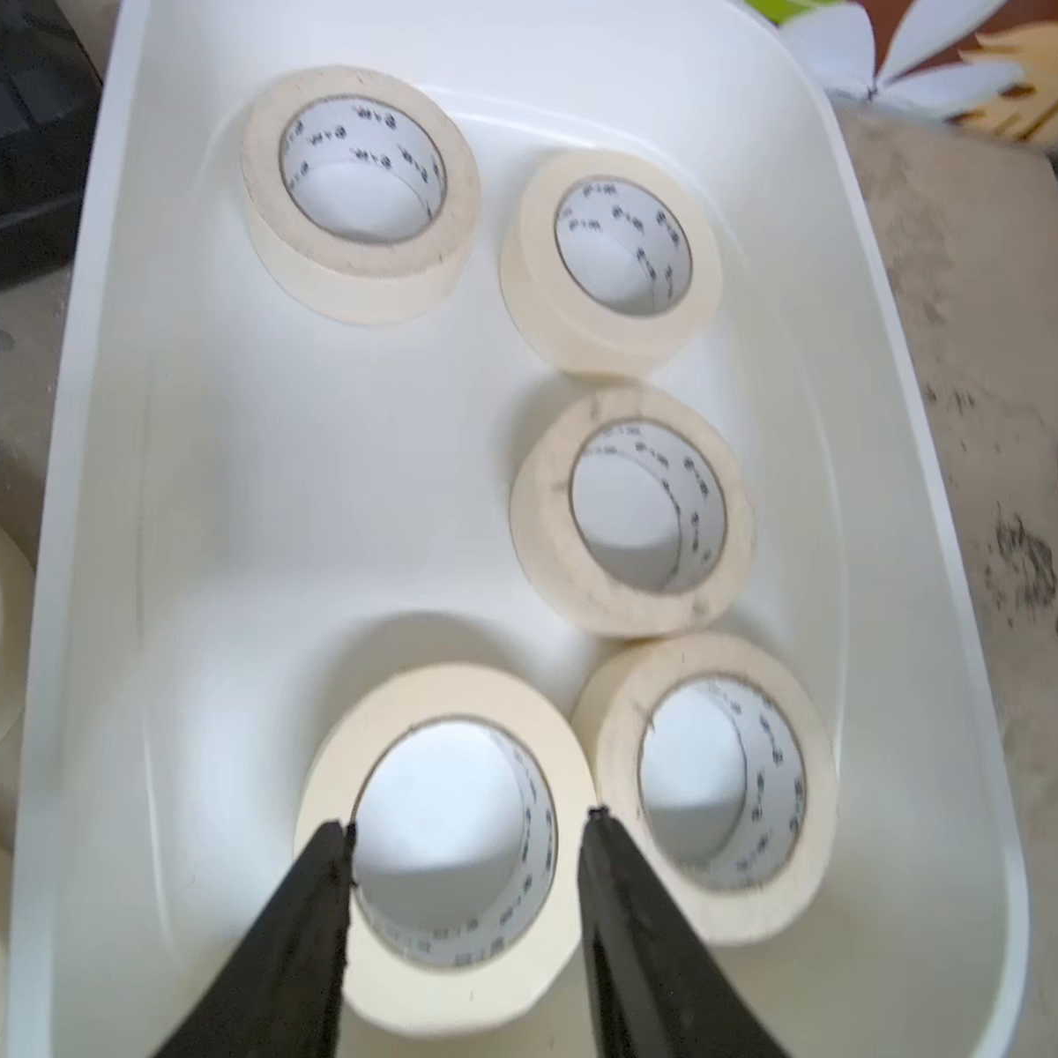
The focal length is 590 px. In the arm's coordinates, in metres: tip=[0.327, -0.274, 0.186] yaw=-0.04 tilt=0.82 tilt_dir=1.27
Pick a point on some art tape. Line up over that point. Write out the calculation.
Art tape: pixel (629, 608)
Where the gripper would land: (373, 775)
Offset right in the image ≈ 0.105 m
Offset up in the image ≈ 0.063 m
Image right, in the arm's axes = (cos(yaw), sin(yaw)) = (cos(-0.04), sin(-0.04)) = (0.999, -0.040)
Image up, in the arm's axes = (-sin(yaw), cos(yaw)) = (0.040, 0.999)
Move = offset right × image right + offset up × image up = 0.105 × (0.999, -0.040) + 0.063 × (0.040, 0.999) = (0.107, 0.059) m
New position = tip + move = (0.327, -0.274) + (0.107, 0.059) = (0.434, -0.215) m
Distance to move = √(0.107² + 0.059²) = 0.122 m
Lined up before moving (within 0.02 m)? 0.122 ≥ 0.02, so no
